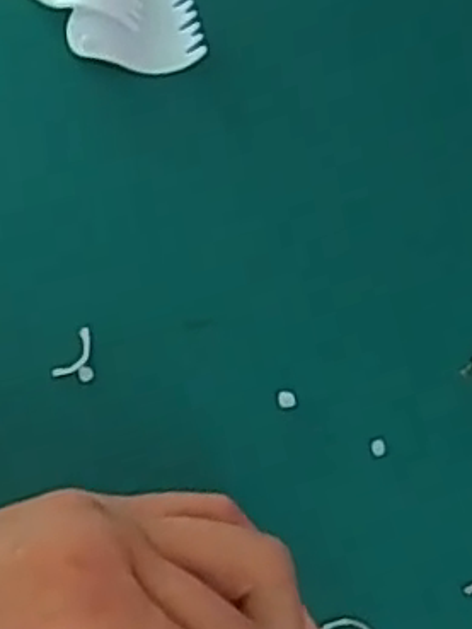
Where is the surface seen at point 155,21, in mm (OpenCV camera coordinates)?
(-29, -107, 364)

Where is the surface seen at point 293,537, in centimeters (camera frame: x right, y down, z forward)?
(1.7, 6.7, 31.1)

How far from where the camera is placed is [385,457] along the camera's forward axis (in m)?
0.325

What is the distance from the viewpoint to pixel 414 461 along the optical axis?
0.327 m

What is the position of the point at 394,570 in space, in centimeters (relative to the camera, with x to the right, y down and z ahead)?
(4.7, 7.6, 31.3)

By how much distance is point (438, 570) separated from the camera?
1.031 feet

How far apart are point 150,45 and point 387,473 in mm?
170

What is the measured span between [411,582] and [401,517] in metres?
0.019

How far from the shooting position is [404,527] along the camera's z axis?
12.52 inches

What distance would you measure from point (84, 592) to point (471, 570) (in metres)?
0.142

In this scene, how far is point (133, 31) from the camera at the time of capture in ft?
1.187

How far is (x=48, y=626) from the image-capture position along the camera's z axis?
21.9cm

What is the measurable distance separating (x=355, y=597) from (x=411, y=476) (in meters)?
0.042

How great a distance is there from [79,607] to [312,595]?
0.105m

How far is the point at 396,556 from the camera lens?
0.314 meters

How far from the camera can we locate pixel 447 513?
12.66 inches

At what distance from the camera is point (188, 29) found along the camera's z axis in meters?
0.366
